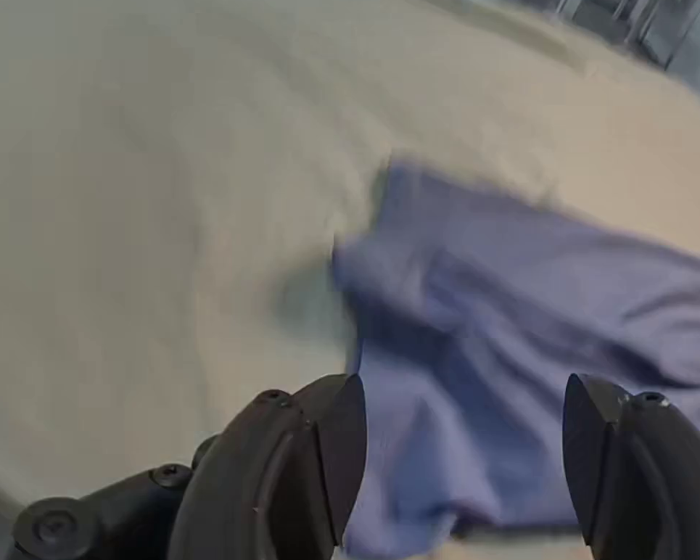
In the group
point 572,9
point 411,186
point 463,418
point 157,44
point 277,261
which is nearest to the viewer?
point 463,418

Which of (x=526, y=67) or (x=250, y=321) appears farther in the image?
(x=526, y=67)

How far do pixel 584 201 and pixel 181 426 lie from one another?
41.7 cm

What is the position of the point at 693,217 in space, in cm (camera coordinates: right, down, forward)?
(46.1, -6.9, 41.9)

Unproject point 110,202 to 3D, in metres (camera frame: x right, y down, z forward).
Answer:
(-0.184, -0.048, 0.282)

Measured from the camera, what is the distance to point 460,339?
0.811ft

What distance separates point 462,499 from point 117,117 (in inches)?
15.55

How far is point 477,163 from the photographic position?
0.387 m

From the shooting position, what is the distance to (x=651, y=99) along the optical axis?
715mm

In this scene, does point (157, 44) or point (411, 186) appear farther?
point (157, 44)

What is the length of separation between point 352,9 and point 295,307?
0.555 meters

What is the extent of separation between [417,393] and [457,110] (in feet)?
1.149

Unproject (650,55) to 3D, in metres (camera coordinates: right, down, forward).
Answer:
(2.848, -2.162, 2.814)

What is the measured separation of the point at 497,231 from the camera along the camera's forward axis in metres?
0.310

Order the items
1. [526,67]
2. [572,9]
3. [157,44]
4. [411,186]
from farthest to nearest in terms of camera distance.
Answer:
[572,9]
[526,67]
[157,44]
[411,186]

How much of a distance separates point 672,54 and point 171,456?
4189 millimetres

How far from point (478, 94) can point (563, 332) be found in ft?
1.180

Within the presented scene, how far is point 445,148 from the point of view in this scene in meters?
0.391

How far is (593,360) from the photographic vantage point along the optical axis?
25.5 cm

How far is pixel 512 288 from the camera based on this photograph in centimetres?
27.6

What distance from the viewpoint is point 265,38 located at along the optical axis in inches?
18.14

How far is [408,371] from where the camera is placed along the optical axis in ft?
0.801
